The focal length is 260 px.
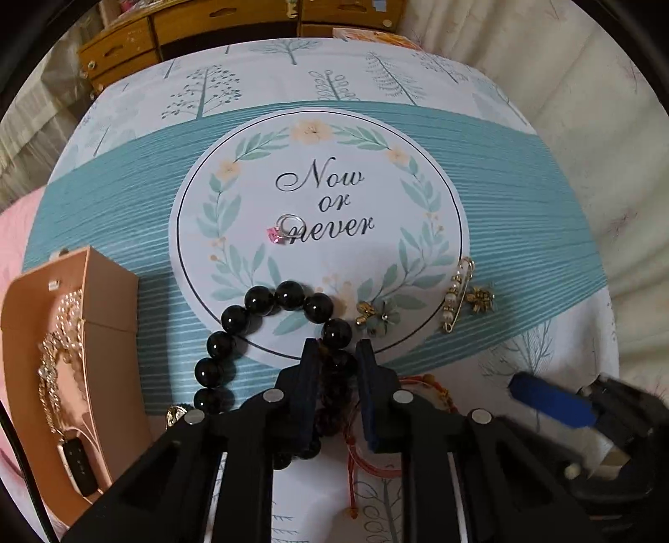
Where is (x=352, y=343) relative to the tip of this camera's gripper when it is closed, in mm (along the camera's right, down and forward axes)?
(10, -4, 2)

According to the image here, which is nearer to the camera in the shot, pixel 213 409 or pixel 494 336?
pixel 213 409

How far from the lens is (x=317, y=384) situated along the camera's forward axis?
89mm

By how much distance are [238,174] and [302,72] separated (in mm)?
162

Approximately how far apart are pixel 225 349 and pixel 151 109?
262 millimetres

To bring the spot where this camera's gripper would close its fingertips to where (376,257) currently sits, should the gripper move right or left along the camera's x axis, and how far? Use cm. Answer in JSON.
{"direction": "right", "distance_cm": 2.6}

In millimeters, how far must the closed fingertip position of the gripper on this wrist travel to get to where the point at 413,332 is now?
46

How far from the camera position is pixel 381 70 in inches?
8.76

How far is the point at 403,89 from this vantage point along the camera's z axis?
21.2cm

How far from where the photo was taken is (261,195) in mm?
151

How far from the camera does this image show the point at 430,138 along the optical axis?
190mm

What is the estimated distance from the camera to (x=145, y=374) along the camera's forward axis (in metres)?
0.112

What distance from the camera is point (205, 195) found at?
147 millimetres

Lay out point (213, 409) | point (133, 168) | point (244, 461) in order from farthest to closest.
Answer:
point (133, 168)
point (213, 409)
point (244, 461)

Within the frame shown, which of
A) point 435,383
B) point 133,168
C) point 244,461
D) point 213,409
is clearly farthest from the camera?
point 133,168

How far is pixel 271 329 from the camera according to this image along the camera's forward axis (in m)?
0.129

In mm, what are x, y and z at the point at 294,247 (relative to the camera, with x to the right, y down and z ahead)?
(-22, -21, 144)

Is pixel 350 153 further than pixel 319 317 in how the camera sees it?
Yes

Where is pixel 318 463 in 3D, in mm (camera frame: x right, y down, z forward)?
(-8, 95, 111)

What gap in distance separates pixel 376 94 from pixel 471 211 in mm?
150

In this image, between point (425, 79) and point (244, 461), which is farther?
point (425, 79)

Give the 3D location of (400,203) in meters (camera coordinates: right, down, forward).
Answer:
(0.045, -0.054, 0.162)

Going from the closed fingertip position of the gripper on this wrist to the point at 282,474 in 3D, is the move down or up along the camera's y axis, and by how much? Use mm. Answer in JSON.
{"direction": "down", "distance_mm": 66}

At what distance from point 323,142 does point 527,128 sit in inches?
12.74

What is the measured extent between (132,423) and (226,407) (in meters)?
0.057

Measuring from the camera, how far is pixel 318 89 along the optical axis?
19.4cm

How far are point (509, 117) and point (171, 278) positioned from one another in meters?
0.427
